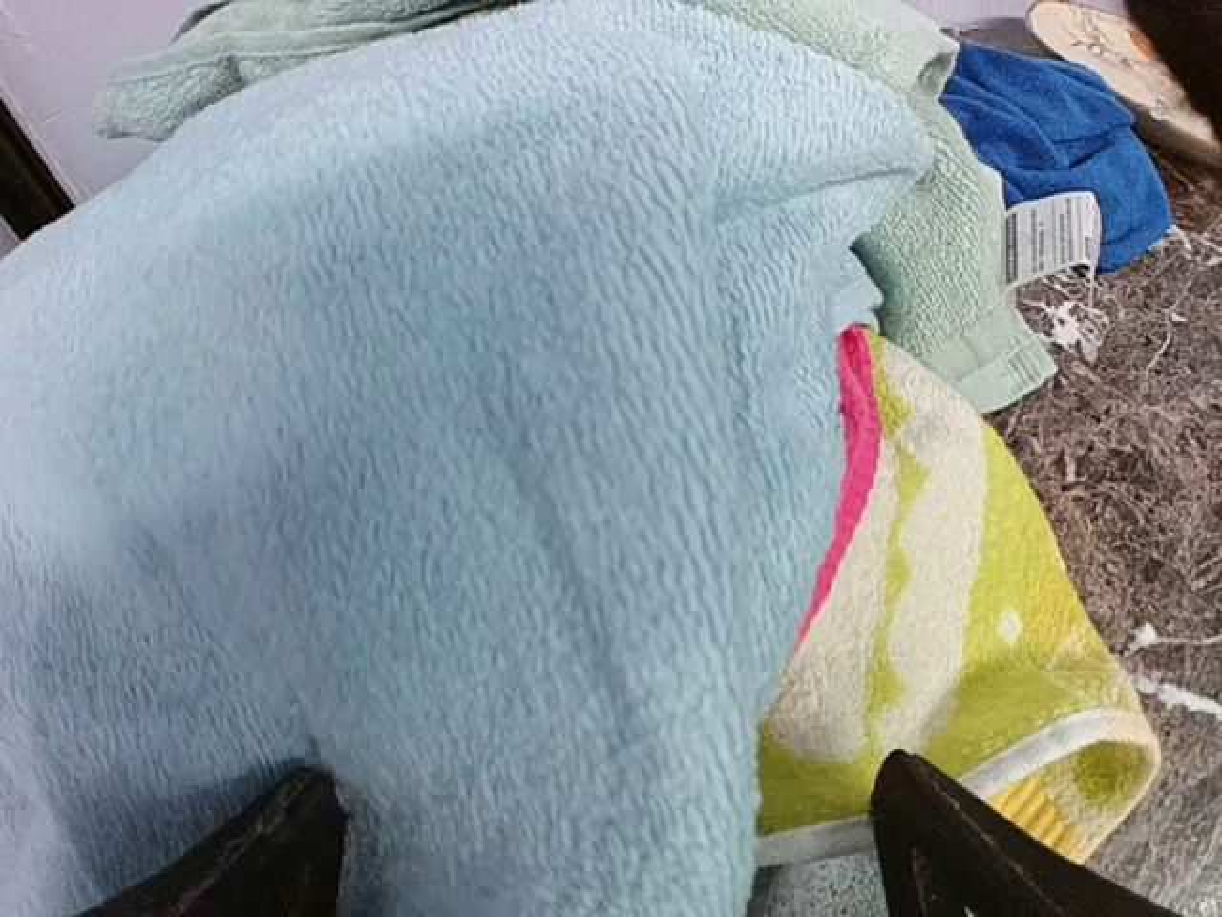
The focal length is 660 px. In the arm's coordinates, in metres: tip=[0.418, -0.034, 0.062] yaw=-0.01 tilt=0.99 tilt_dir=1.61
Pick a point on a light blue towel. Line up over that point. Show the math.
Light blue towel: pixel (422, 463)
Where the gripper would land: (610, 808)
Gap right in the image ≈ -0.018 m
Gap up in the image ≈ 0.038 m
Image right, in the arm's axes = (cos(yaw), sin(yaw)) = (cos(-0.01), sin(-0.01)) = (1.000, -0.010)
Image up, in the arm's axes = (-sin(yaw), cos(yaw)) = (0.010, 1.000)
Move = gap right * image right + gap up * image up = -0.018 * (1.000, -0.010) + 0.038 * (0.010, 1.000) = (-0.018, 0.038) m
Goal = tip + move = (0.418, -0.034) + (-0.018, 0.038) = (0.400, 0.004) m
Distance to move = sqrt((-0.018)^2 + 0.038^2) = 0.042 m
Lined up already (within 0.02 m)? 0.042 >= 0.02, so no
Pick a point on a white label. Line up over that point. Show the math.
White label: pixel (1054, 234)
Where the gripper would land: (610, 808)
Gap right in the image ≈ 0.118 m
Gap up in the image ≈ 0.112 m
Image right, in the arm's axes = (cos(yaw), sin(yaw)) = (cos(-0.01), sin(-0.01)) = (1.000, -0.010)
Image up, in the arm's axes = (-sin(yaw), cos(yaw)) = (0.010, 1.000)
Move = gap right * image right + gap up * image up = 0.118 * (1.000, -0.010) + 0.112 * (0.010, 1.000) = (0.119, 0.111) m
Goal = tip + move = (0.418, -0.034) + (0.119, 0.111) = (0.537, 0.077) m
Distance to move = sqrt(0.119^2 + 0.111^2) = 0.163 m
Lined up already (within 0.02 m)? 0.163 >= 0.02, so no
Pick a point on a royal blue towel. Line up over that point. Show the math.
Royal blue towel: pixel (1045, 123)
Where the gripper would land: (610, 808)
Gap right in the image ≈ 0.183 m
Gap up in the image ≈ 0.214 m
Image right, in the arm's axes = (cos(yaw), sin(yaw)) = (cos(-0.01), sin(-0.01)) = (1.000, -0.010)
Image up, in the arm's axes = (-sin(yaw), cos(yaw)) = (0.010, 1.000)
Move = gap right * image right + gap up * image up = 0.183 * (1.000, -0.010) + 0.214 * (0.010, 1.000) = (0.185, 0.212) m
Goal = tip + move = (0.418, -0.034) + (0.185, 0.212) = (0.603, 0.178) m
Distance to move = sqrt(0.185^2 + 0.212^2) = 0.281 m
Lined up already (within 0.02 m)? 0.281 >= 0.02, so no
